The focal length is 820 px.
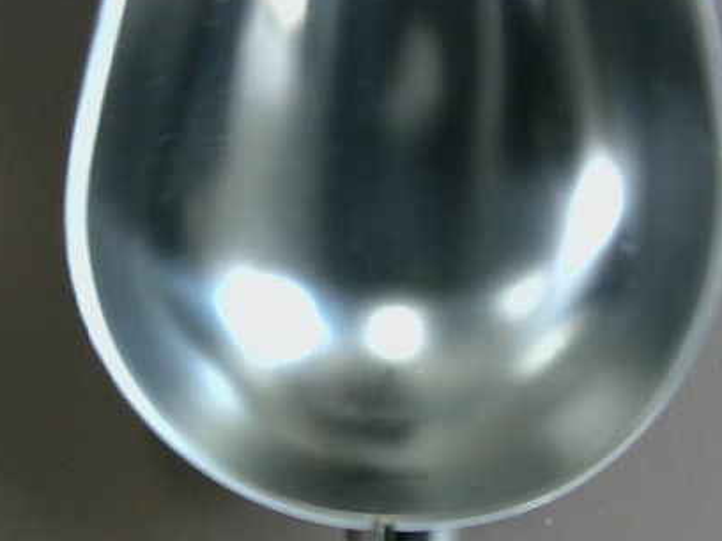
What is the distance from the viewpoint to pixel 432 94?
141mm

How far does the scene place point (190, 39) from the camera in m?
0.14

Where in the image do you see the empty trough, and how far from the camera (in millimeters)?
(402, 190), 139 millimeters

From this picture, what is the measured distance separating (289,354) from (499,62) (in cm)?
6.2

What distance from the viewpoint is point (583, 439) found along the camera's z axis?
135 millimetres

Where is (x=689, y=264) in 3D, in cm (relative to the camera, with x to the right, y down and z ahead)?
(5.7, -0.1, 14.6)

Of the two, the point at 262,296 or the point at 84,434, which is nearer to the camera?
the point at 262,296

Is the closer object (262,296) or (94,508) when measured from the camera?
(262,296)

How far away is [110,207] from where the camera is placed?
13.3 centimetres

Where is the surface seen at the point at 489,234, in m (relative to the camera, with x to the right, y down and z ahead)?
(0.022, -0.006, 0.140)

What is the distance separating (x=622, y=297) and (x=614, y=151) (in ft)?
0.08

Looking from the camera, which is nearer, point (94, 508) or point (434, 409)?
point (434, 409)

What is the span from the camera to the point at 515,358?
5.39 inches

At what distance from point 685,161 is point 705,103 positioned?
1.2cm

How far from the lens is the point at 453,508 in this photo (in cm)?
12.1

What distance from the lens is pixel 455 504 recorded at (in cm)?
12.1

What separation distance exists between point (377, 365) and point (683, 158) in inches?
2.59

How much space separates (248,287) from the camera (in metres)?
0.14
